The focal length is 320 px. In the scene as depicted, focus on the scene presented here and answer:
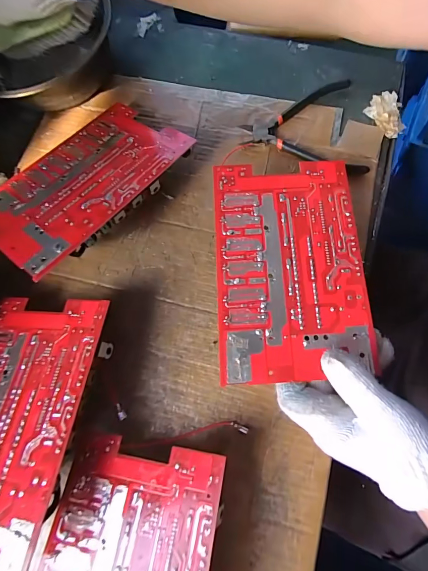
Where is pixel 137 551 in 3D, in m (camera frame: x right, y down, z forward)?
(-0.049, 0.185, 0.252)

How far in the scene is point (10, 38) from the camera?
0.333 metres

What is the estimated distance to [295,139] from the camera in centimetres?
34.5

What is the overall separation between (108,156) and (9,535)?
0.316 meters

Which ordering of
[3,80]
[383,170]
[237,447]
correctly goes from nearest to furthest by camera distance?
1. [237,447]
2. [383,170]
3. [3,80]

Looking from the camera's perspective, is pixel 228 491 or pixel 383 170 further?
pixel 383 170

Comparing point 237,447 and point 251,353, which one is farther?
point 237,447

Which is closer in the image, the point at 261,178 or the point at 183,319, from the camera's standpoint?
the point at 261,178

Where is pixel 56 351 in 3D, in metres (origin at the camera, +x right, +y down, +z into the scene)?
(-0.128, 0.053, 0.298)

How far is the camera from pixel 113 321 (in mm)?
338

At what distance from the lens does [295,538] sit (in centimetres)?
26.8

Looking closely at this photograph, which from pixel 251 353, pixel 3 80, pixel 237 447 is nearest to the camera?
pixel 251 353

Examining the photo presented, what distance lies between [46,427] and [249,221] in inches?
9.04

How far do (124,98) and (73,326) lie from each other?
28.5 cm

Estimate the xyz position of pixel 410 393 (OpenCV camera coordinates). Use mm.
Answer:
(248, 133, 378)

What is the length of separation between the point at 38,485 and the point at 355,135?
1.414ft

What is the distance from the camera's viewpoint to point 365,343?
9.94 inches

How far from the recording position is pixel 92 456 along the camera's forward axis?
0.288 metres

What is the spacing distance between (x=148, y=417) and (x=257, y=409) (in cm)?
9.9

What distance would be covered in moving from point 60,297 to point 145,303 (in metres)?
0.088

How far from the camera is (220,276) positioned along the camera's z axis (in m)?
0.279

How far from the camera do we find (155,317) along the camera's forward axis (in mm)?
332

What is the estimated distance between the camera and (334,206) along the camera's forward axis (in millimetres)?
280
